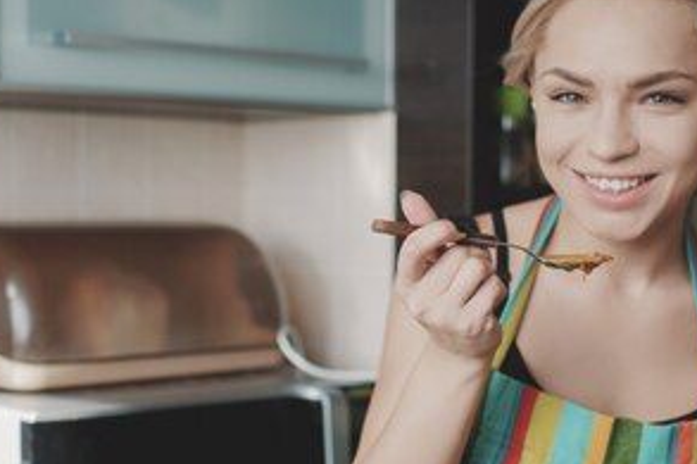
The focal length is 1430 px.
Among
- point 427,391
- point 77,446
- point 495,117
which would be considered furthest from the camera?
point 495,117

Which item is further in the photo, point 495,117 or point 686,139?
point 495,117

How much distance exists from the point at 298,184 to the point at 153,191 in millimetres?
220

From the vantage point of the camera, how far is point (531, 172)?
6.51 ft

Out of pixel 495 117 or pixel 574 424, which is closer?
pixel 574 424

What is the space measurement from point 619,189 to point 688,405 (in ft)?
0.80

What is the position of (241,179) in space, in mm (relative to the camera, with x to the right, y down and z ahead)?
(-171, -83, 2277)

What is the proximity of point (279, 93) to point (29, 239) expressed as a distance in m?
0.37

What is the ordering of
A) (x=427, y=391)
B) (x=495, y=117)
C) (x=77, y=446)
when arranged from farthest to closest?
1. (x=495, y=117)
2. (x=77, y=446)
3. (x=427, y=391)

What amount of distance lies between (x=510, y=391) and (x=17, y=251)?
2.41 feet

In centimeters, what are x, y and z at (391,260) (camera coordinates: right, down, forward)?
(6, 4, 204)

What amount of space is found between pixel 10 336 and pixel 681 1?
91 centimetres

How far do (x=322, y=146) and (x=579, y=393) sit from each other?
0.84 m

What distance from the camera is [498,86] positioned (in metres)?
1.93

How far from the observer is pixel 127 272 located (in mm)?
1872

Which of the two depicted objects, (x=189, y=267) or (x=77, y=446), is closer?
(x=77, y=446)

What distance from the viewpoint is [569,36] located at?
4.31 ft

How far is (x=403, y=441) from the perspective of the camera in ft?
4.07

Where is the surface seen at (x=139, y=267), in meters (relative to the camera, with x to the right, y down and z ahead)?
(-0.28, 0.05, 1.89)

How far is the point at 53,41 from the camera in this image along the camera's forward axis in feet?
5.28

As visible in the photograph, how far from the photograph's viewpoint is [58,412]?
5.22ft

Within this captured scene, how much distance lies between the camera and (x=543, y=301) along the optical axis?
4.67 feet

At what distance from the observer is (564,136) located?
1305mm
